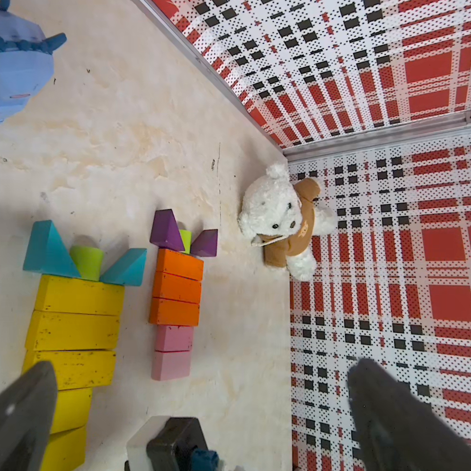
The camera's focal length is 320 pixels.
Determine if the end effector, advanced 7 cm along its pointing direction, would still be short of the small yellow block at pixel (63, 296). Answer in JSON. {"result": true}
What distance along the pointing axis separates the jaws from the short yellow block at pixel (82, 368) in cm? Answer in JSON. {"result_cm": 14.2}
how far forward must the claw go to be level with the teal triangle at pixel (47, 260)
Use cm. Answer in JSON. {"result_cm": 15.8}
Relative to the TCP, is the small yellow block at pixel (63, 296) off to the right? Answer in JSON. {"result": false}
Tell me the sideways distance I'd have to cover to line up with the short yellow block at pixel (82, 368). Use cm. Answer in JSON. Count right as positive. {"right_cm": -11.5}
